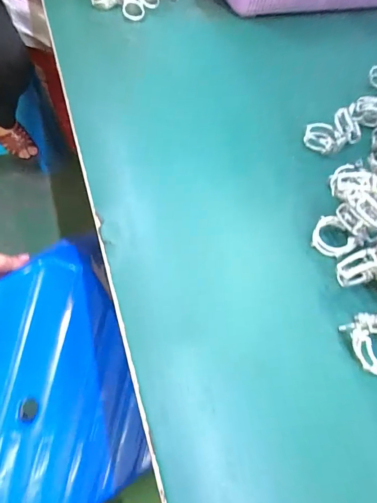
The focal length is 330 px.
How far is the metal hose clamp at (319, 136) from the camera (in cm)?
26.2
